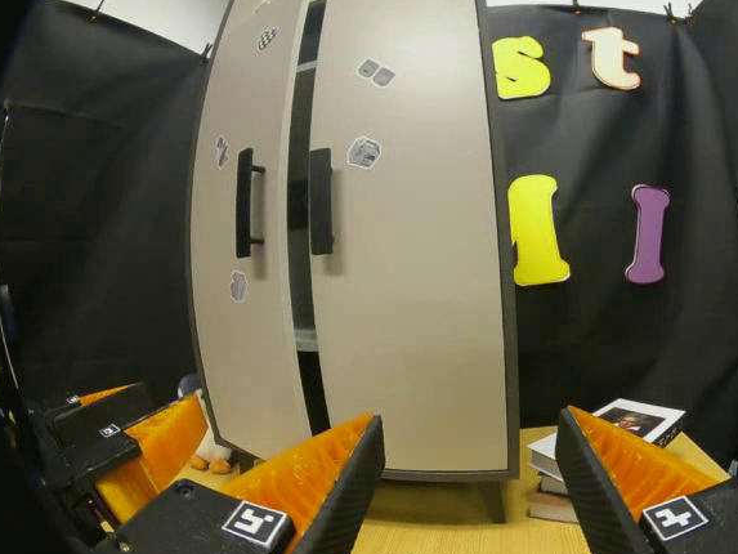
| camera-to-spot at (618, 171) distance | 31.2 inches |
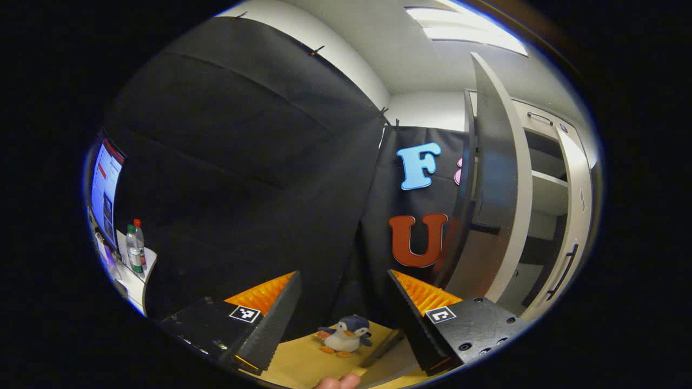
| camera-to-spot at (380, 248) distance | 39.4 inches |
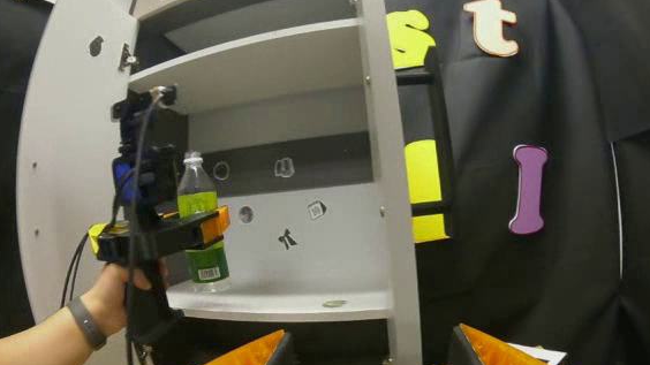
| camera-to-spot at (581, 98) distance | 32.2 inches |
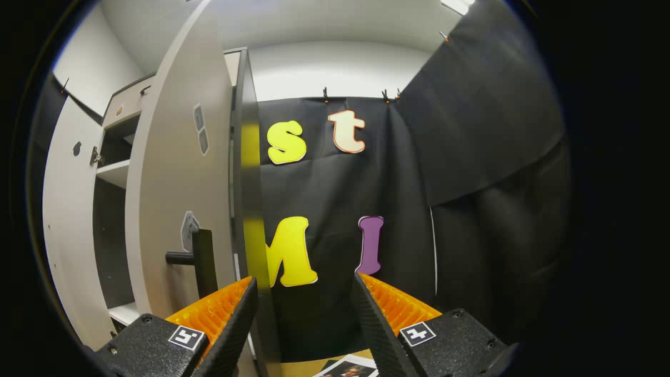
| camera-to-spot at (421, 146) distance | 37.1 inches |
